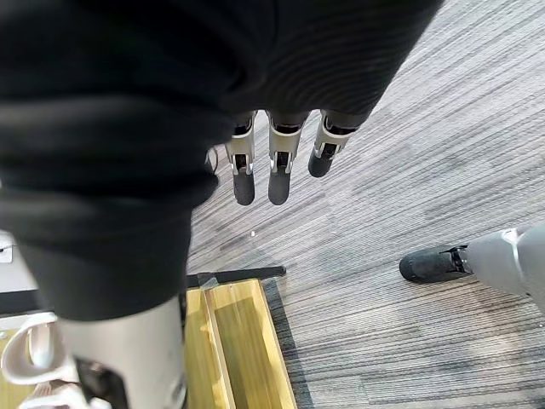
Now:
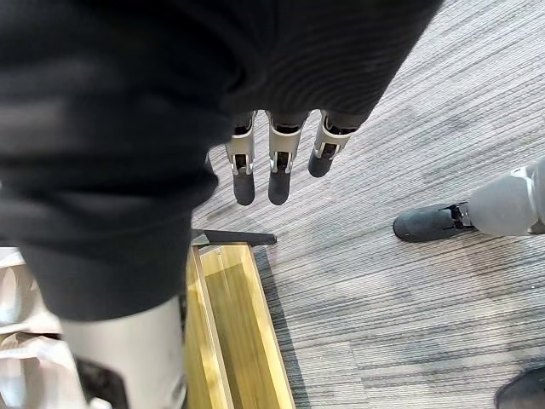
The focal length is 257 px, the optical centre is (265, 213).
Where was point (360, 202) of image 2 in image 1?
[365, 236]
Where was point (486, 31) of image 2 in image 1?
[479, 71]
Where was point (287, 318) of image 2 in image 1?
[298, 349]
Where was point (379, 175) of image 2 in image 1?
[381, 211]
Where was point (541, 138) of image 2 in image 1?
[540, 176]
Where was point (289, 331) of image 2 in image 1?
[301, 363]
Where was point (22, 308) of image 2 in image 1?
[55, 354]
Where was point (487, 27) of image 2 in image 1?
[479, 68]
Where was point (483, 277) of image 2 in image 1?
[490, 314]
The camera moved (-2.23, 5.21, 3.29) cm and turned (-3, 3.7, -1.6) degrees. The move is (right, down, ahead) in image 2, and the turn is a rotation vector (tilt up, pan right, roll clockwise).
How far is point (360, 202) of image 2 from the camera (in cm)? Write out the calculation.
In image 1: (365, 236)
Lens distortion: small
Without the rotation = (365, 236) rotated by (3, -3.7, 1.6) degrees = (346, 225)
Shift in y = 225 - 202 = 23 px
Pixels from centre = 225 - 213 = 12 px
Depth = (focal length * move down - pixels from centre * move ahead) / shift = (257 * 5.21 - 12 * 3.29) / 23 = (1338.97 - 39.48) / 23 = 1299.49 / 23 = 56.5 cm
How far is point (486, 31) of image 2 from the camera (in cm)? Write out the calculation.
In image 1: (479, 71)
Lens distortion: too large to triangulate
Depth ~ 47.3 cm
